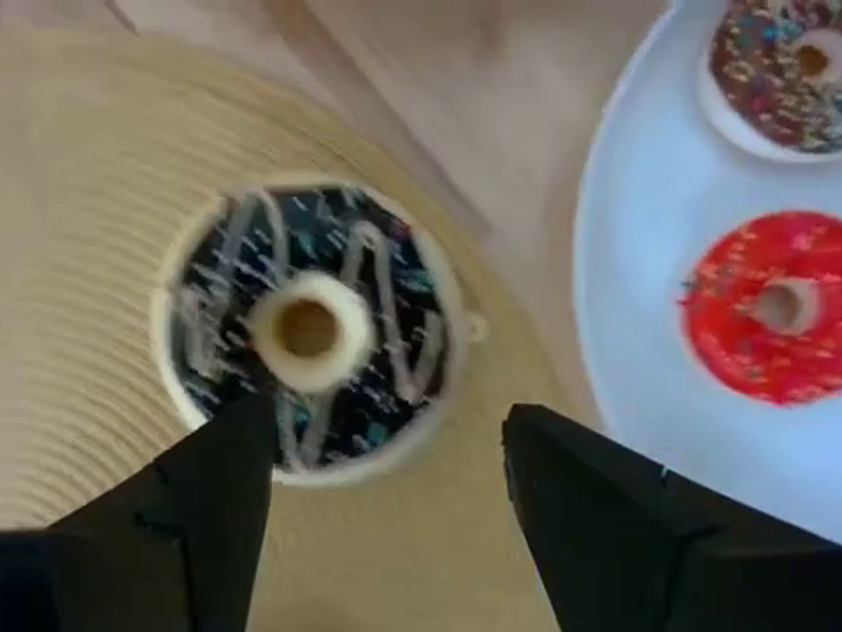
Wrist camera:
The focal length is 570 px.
Is the straight-line distance between the gripper's fingertips and the tiny brown sprinkled donut at pixel (807, 65) at most 0.2 metres?
[A] No [B] Yes
B
Does the tiny red donut at pixel (784, 308) have to shift right or left so it's in the horizontal middle of the photo?
[A] left [B] right
A
With the tiny brown sprinkled donut at pixel (807, 65) as the fixed target, is the tiny red donut at pixel (784, 308) moved down or up in the image?
[A] up [B] down
A
